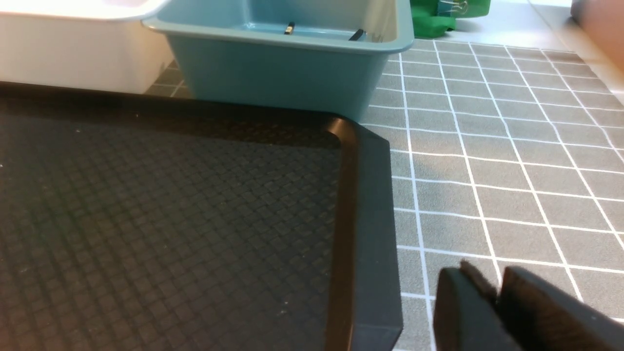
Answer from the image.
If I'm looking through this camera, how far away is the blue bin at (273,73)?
38.7 centimetres
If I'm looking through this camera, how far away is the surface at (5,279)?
26.6 centimetres
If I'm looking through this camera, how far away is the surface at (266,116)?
41.8 centimetres
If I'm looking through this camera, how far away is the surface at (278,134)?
40.4 centimetres
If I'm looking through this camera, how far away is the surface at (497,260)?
30.2 centimetres
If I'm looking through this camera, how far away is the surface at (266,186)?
34.6 centimetres
